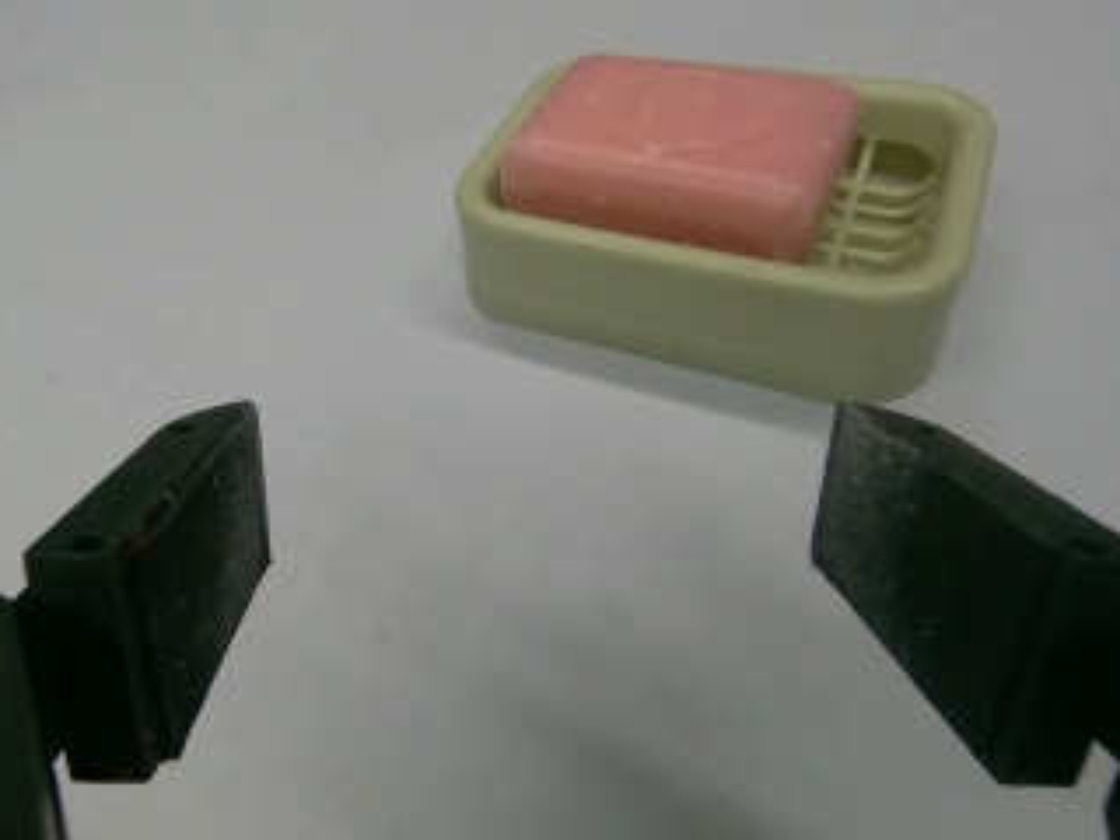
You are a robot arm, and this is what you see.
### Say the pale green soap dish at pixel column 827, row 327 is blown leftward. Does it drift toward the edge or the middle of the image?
The middle

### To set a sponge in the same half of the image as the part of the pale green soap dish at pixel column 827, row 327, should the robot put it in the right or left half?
Right

